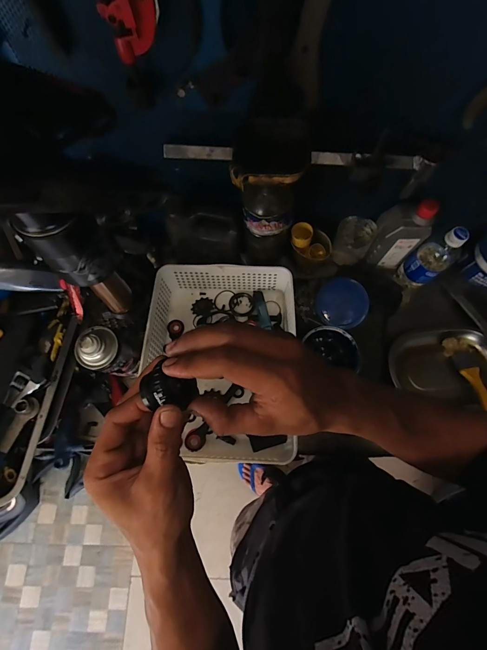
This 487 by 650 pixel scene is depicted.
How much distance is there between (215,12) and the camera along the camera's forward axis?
313mm

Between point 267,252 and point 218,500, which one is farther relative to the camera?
point 218,500

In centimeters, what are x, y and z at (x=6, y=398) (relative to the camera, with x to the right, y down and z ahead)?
(-36.3, 11.3, 48.8)

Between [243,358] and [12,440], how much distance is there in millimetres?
456

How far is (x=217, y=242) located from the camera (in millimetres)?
548

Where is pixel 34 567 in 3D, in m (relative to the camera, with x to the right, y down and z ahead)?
(-0.802, 0.928, 1.219)

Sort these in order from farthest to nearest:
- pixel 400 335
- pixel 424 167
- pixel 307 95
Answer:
pixel 400 335 → pixel 424 167 → pixel 307 95

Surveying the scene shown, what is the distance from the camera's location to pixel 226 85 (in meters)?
0.37

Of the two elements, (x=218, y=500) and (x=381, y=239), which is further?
(x=218, y=500)

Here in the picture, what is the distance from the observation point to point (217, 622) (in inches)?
12.27

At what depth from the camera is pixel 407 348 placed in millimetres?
629

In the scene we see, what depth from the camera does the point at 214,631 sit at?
0.30 meters

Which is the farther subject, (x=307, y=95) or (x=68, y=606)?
(x=68, y=606)

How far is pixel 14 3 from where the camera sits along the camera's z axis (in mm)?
315

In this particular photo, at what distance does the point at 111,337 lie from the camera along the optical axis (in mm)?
460

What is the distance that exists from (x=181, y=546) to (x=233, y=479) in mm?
1094

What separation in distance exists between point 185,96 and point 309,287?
1.313 ft

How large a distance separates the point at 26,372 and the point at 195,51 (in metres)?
0.50

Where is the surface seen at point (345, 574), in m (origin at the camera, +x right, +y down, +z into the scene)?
(0.082, 0.202, 0.257)

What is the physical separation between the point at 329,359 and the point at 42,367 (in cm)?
48.4

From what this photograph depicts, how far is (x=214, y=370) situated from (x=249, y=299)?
427 millimetres

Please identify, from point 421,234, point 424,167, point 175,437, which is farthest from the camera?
point 421,234

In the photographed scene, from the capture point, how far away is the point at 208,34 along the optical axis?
329 mm
